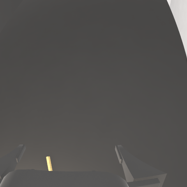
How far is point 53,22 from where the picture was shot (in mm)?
579

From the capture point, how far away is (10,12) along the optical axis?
80.0 cm

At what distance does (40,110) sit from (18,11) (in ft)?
1.945

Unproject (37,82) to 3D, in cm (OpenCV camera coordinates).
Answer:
(-16.2, -3.4, 45.2)

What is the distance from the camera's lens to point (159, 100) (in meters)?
0.372

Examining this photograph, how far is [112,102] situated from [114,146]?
0.349ft

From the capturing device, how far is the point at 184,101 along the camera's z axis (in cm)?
36.0

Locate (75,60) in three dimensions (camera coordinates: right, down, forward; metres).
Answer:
(-0.054, -0.097, 0.468)

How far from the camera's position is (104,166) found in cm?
32.2

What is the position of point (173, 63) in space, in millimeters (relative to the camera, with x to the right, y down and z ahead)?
(227, -85, 416)

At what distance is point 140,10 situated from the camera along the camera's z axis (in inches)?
21.38

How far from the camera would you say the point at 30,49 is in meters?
0.525

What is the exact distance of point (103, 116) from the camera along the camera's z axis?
0.375m

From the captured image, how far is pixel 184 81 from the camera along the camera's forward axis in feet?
1.265

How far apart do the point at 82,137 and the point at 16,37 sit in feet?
1.587
